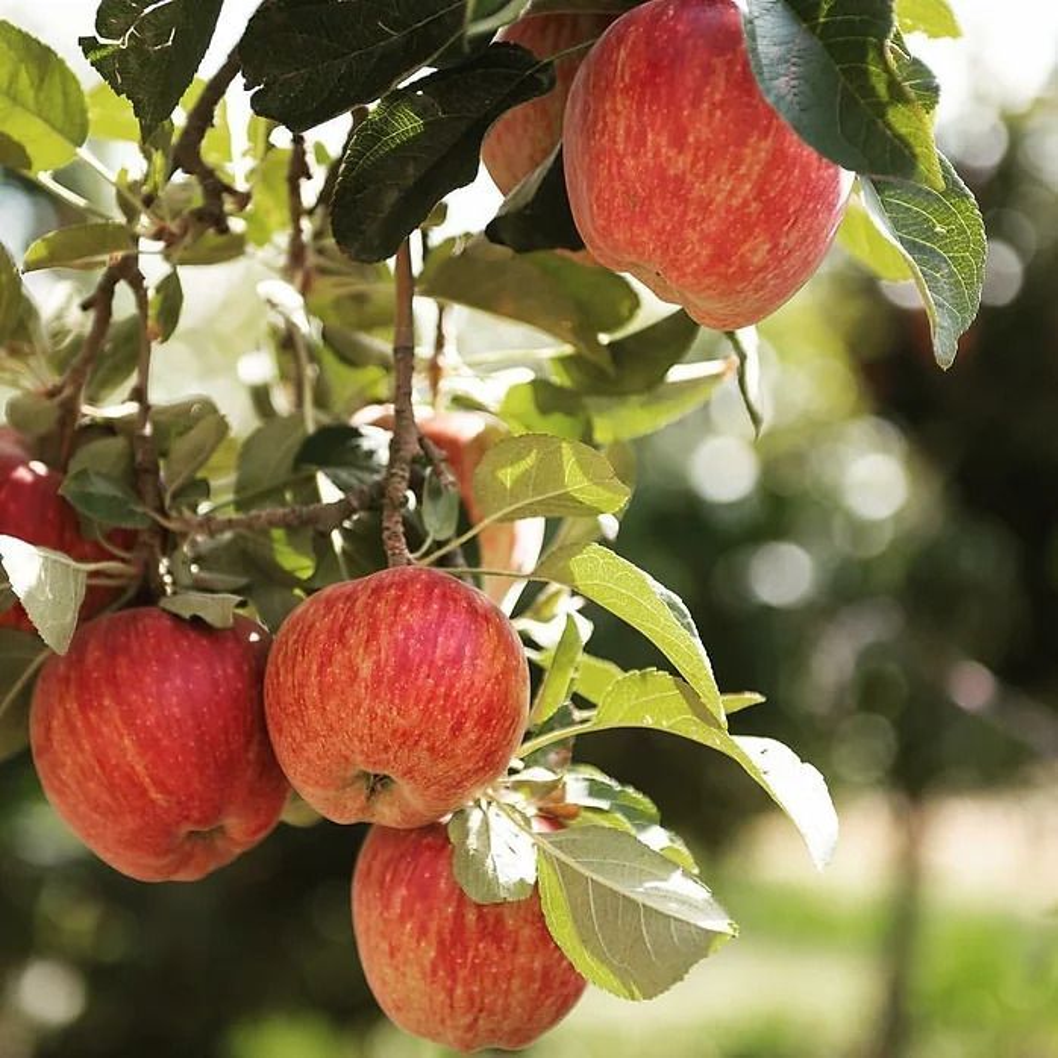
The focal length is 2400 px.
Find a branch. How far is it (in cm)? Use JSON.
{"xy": [400, 416], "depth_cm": 69.1}
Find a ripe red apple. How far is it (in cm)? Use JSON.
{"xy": [158, 743], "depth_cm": 68.8}
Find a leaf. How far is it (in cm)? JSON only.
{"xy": [754, 754], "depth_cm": 64.6}
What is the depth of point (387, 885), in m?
0.702
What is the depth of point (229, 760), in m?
0.690
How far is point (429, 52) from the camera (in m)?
0.618
